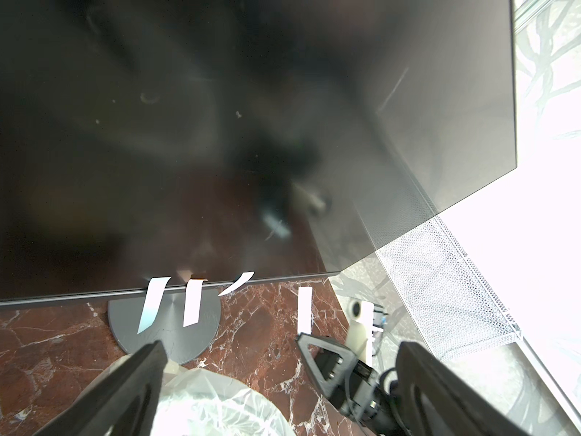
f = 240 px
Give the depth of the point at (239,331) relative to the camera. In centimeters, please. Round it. 52cm
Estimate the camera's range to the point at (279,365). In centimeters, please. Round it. 54cm
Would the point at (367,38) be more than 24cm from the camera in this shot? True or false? false
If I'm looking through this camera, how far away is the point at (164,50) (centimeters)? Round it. 9cm
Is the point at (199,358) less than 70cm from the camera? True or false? true
